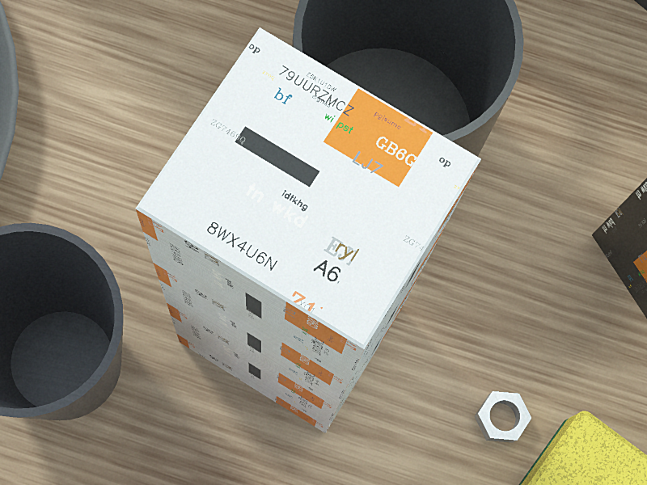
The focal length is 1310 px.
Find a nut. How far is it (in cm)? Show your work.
Pixel: (516, 407)
Opposite edges: (491, 393), (514, 440)
Span in the image = sqrt((514 - 491)**2 + (440 - 393)**2) = 52 px
True span ~ 2.2 cm
Depth = focal length * true span / span in the image = 1310 * 2.2 / 52 = 55.4 cm
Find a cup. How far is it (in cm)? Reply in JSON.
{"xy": [56, 324], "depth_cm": 54.6}
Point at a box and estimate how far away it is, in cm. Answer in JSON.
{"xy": [297, 225], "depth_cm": 35.2}
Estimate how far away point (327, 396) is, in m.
0.452
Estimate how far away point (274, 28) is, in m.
0.588
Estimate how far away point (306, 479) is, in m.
0.539
